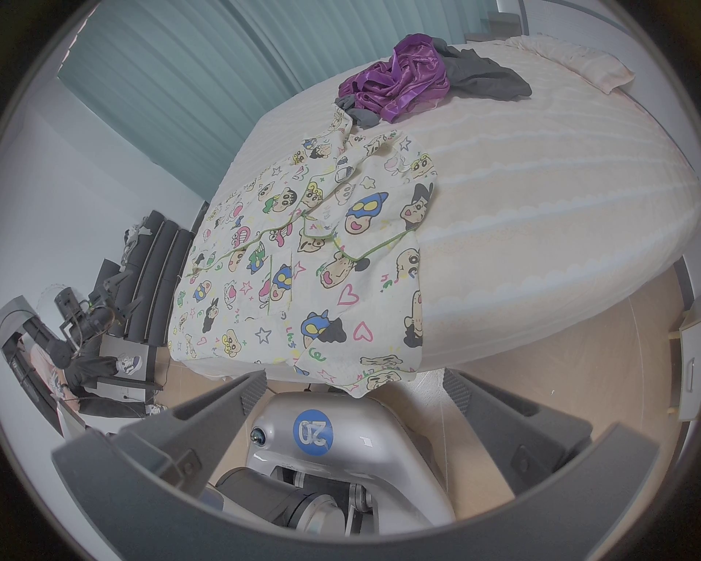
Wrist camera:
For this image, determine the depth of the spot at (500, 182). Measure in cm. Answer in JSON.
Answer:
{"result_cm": 17.9}
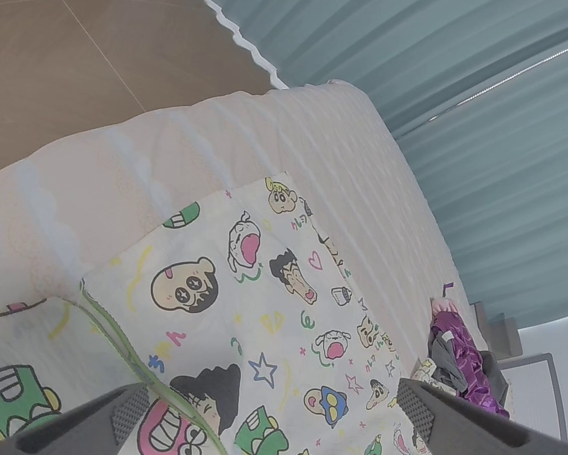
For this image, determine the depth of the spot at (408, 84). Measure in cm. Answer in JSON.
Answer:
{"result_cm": 126.5}
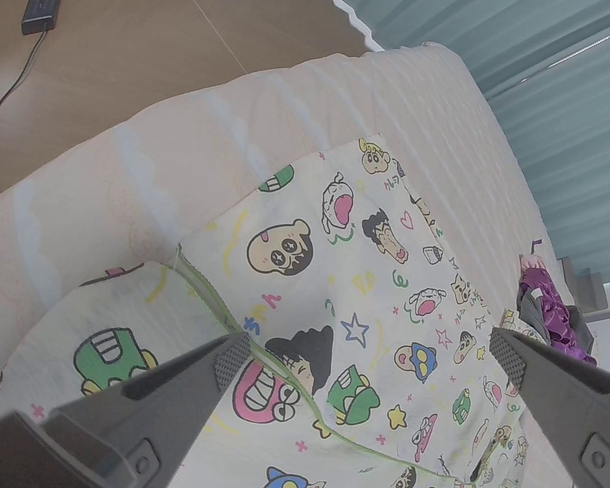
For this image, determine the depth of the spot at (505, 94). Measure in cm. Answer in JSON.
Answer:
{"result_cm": 93.7}
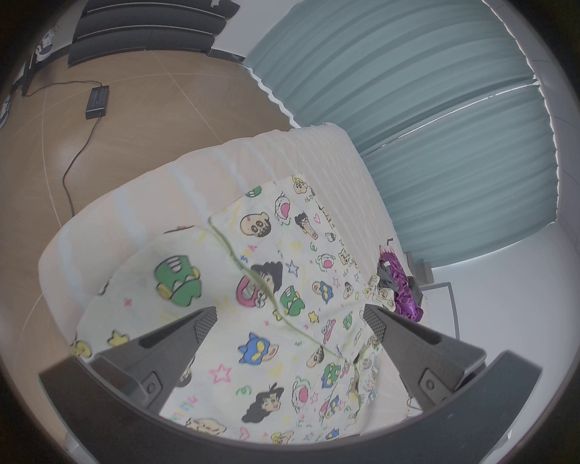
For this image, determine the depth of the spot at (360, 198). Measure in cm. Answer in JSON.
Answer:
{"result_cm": 66.7}
